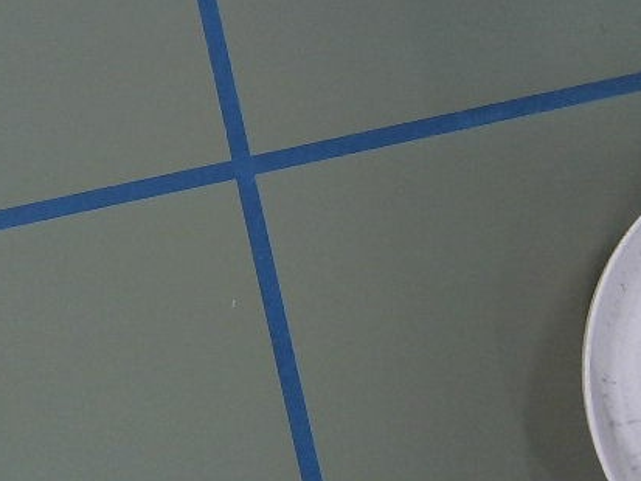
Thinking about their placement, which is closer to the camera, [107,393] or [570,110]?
[107,393]

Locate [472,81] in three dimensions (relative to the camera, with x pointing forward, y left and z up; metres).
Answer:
(0.400, -0.084, 0.088)

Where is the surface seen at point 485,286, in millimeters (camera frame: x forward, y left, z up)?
(389, -87, -24)

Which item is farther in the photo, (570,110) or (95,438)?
(570,110)

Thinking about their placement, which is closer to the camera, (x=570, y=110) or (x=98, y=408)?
(x=98, y=408)

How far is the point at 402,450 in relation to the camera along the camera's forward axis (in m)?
0.378

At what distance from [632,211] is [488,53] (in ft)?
0.380

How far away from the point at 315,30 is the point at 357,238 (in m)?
0.118

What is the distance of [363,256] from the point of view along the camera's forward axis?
0.386 m

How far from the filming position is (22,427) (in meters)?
0.366

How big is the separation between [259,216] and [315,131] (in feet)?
0.183

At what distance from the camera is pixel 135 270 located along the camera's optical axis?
37.7cm

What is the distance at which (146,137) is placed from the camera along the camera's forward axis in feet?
1.262

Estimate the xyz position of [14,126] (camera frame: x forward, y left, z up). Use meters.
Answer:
(0.381, 0.165, 0.062)

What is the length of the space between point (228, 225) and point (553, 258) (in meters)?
0.174

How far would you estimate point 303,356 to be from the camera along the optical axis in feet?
1.243

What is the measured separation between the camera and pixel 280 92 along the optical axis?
39.2 cm

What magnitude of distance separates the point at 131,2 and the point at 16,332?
0.622 ft

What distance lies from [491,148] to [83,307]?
234mm

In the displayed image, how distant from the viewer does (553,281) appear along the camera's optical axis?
0.392 meters

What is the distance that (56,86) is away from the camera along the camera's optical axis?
1.261 feet
